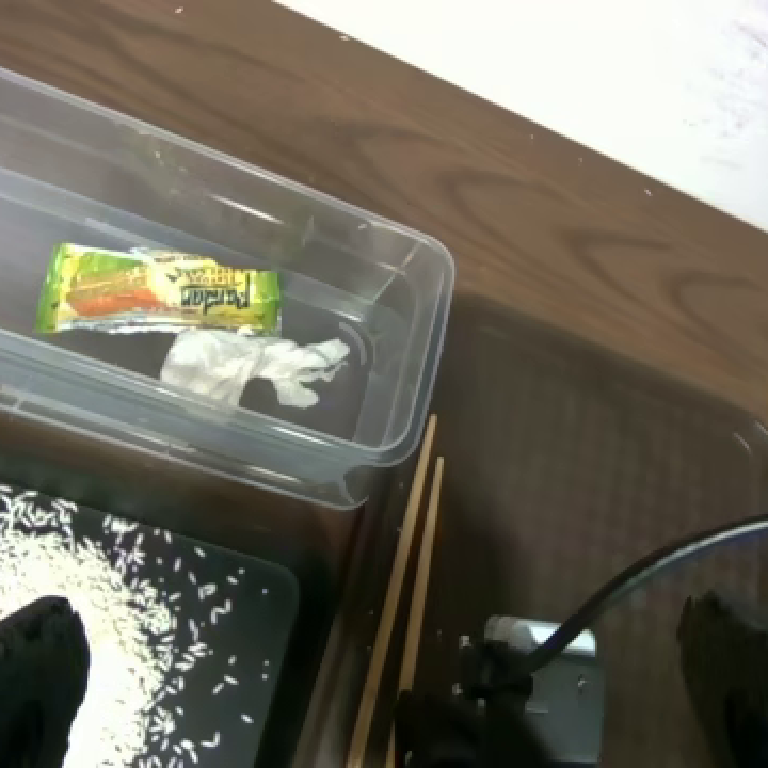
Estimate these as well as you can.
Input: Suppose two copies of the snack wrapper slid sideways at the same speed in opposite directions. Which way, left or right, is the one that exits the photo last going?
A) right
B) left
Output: A) right
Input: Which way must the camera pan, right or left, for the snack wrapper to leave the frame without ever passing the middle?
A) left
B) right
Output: B) right
